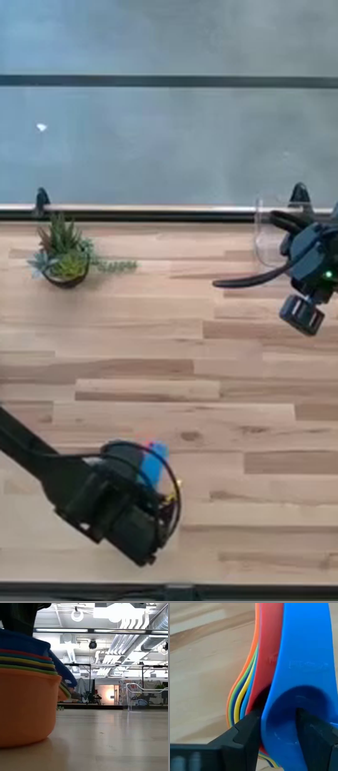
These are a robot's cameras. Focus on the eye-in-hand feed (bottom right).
Q: Quick one: in the hand's frame, is the blue cup @ (x=303, y=659) up or down from the tool line, and how far?
A: up by 0.040 m
Q: What lateral correction lines the TCP up with the blue cup @ (x=303, y=659)?
A: right by 0.012 m
Q: What's the z-distance of the blue cup @ (x=303, y=659) from the camera?
A: 0.092 m
